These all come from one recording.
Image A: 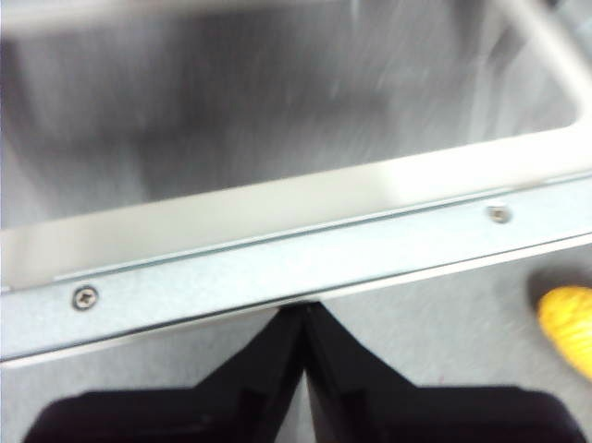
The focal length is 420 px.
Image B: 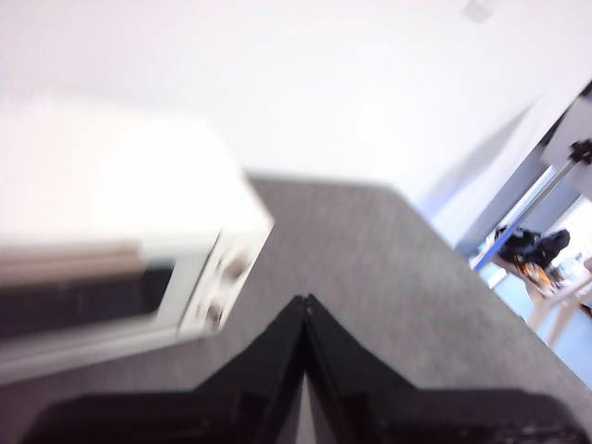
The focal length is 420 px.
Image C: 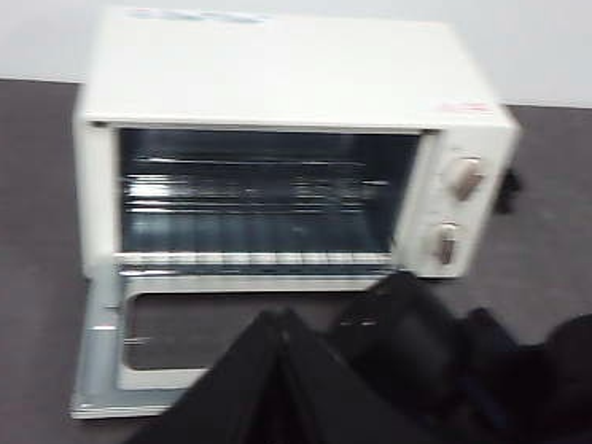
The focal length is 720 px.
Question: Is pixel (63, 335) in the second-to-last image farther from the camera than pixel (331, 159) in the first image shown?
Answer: Yes.

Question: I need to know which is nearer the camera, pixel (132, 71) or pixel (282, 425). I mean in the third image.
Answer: Pixel (282, 425).

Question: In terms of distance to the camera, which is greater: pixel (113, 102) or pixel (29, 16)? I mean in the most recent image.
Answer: Pixel (29, 16).

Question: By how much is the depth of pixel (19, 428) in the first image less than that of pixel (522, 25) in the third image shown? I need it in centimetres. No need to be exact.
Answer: 76 centimeters.

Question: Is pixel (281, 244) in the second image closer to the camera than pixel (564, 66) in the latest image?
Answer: Yes.

